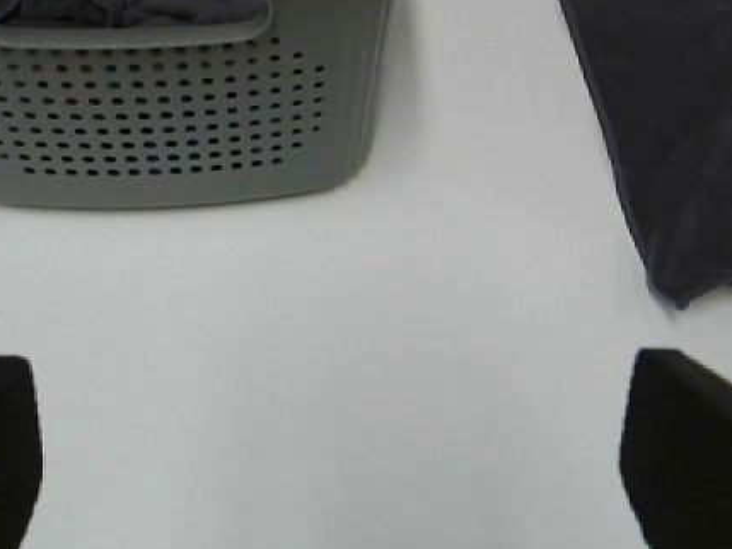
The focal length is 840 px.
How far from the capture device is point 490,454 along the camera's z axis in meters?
0.39

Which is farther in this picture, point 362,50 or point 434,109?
point 434,109

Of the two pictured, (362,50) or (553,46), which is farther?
(553,46)

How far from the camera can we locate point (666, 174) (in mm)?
485

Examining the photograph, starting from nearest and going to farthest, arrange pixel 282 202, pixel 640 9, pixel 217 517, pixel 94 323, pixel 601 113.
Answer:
pixel 217 517 → pixel 94 323 → pixel 282 202 → pixel 601 113 → pixel 640 9

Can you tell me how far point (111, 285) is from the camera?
0.42 meters

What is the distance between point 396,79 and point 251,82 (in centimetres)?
16.9

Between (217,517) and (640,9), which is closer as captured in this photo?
(217,517)

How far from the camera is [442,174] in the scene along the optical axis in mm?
478

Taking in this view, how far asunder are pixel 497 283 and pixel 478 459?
0.312ft

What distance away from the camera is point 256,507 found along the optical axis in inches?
14.39

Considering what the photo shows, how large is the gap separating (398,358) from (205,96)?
15.4cm

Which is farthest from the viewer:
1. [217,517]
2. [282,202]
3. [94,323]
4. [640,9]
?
[640,9]

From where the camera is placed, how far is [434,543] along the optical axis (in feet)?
1.19

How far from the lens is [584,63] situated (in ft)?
1.77

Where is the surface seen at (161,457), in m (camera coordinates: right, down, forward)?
(-0.089, 0.079, 0.374)

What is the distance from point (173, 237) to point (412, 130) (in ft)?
0.51

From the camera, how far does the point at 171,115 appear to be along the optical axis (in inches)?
15.19

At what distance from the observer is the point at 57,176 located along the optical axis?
16.26 inches

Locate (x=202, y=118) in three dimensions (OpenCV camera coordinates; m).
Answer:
(-0.076, -0.073, 0.385)

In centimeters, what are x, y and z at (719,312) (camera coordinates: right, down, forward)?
(17.7, 1.8, 43.9)

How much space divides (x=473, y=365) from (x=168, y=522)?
155 millimetres

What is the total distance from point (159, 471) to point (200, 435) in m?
0.02
